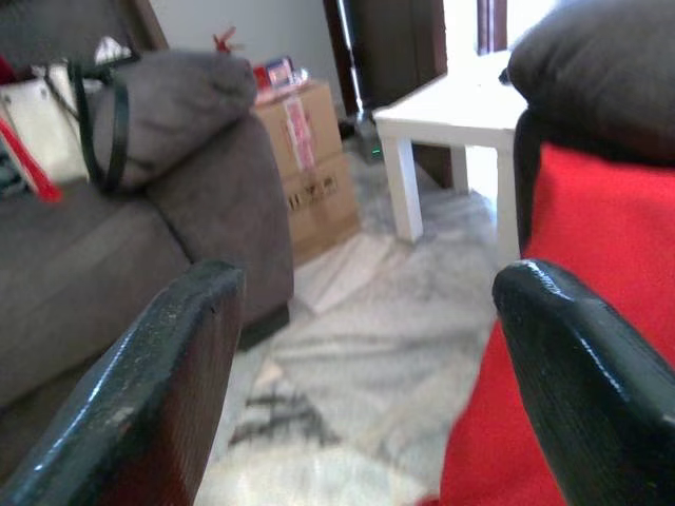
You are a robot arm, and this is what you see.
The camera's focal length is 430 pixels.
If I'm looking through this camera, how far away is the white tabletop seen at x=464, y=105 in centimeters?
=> 87.3
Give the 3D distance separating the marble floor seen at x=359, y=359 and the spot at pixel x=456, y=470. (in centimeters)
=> 41.7
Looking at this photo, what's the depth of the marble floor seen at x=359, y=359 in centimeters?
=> 84.5
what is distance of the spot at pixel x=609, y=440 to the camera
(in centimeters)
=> 6.1
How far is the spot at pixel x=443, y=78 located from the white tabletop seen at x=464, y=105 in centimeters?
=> 22.8
